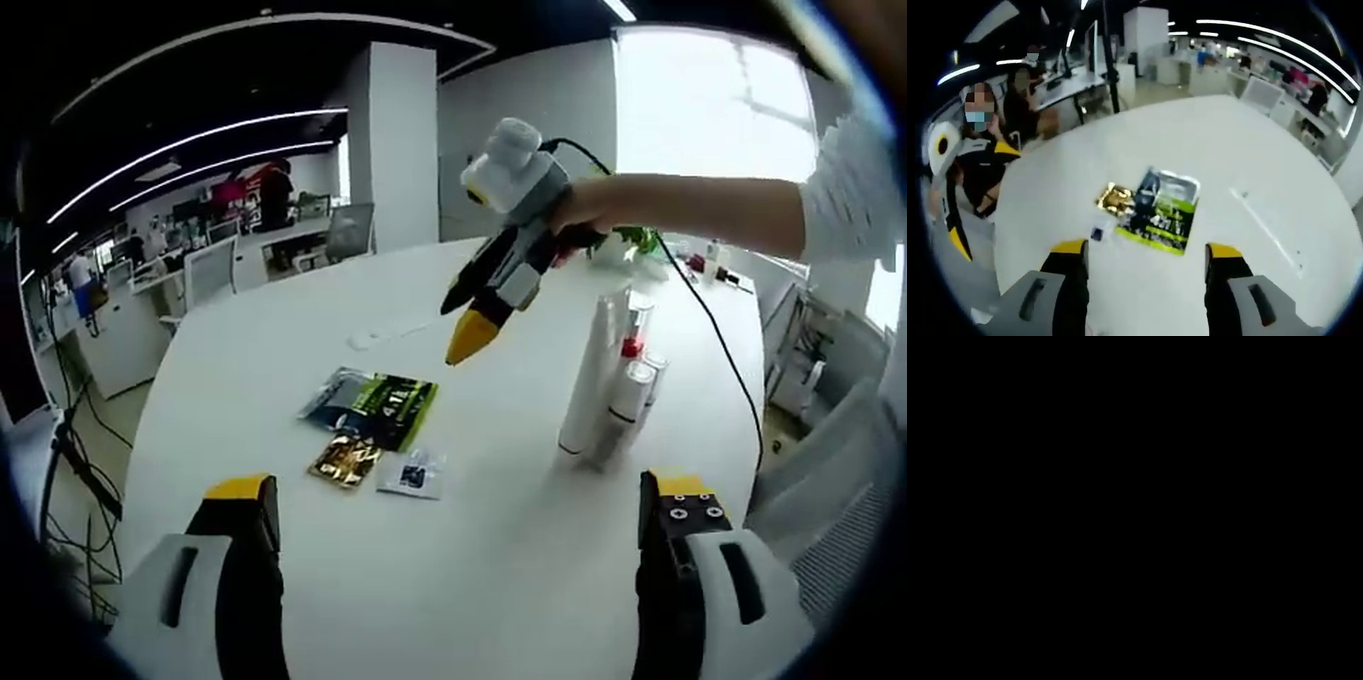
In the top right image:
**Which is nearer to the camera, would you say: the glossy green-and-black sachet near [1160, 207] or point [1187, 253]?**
Point [1187, 253] is in front.

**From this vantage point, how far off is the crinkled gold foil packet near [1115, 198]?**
Estimated at 10.8 inches.

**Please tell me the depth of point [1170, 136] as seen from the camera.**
Estimated at 16.0 inches.

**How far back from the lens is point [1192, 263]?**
About 7.5 inches from the camera.

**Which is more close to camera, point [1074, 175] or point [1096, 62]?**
Closer: point [1074, 175]

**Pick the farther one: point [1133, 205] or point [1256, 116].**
Point [1256, 116] sits farther back.

